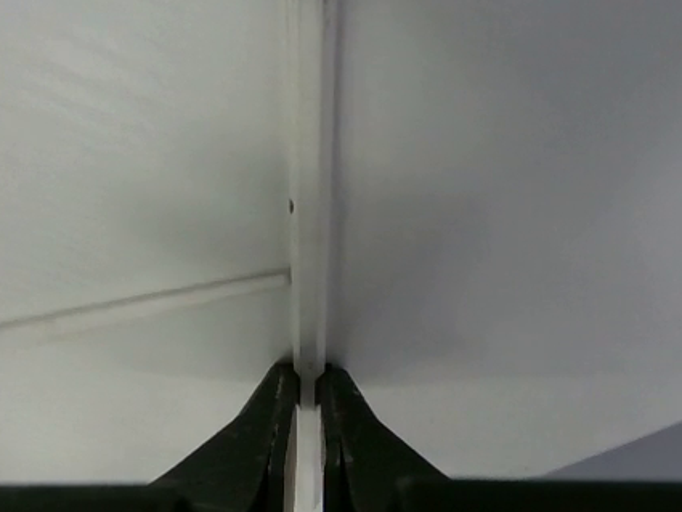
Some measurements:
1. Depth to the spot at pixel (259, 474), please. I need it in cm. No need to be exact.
8
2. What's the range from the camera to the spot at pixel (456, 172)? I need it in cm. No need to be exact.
9
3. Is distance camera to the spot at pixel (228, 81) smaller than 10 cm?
yes
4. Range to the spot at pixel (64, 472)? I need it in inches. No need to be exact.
8
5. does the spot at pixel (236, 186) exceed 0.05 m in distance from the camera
yes
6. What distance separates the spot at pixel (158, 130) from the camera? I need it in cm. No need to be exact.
9
